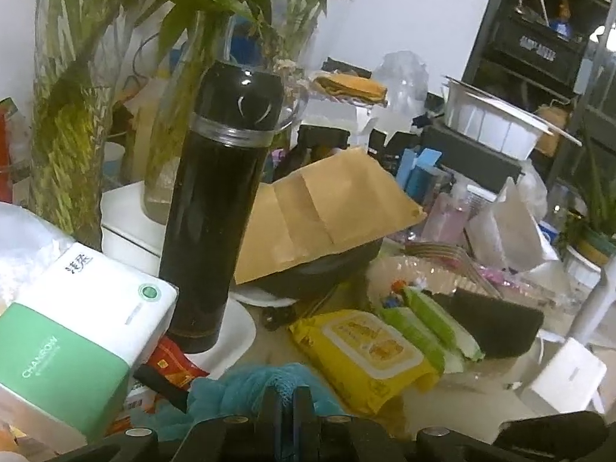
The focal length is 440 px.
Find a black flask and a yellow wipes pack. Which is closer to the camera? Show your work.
Black flask: at (238, 106), depth: about 27.5 cm
Yellow wipes pack: at (360, 354), depth: about 38.8 cm
Compare the depths: 27.5 < 38.8
Closer: black flask
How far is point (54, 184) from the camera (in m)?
0.336
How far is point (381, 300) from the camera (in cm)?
50.3
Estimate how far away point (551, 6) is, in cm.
100.0
